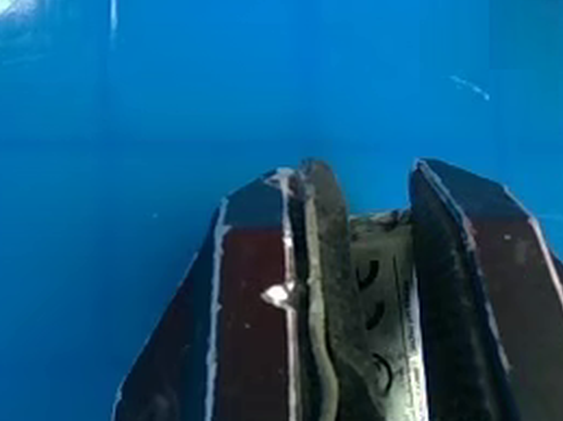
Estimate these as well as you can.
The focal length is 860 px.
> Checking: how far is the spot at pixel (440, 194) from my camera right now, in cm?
Approximately 8.7 cm
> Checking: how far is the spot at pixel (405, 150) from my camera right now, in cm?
Approximately 11.1 cm
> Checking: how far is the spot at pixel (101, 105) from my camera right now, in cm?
Approximately 10.8 cm
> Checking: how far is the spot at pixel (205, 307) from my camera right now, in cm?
Approximately 7.2 cm
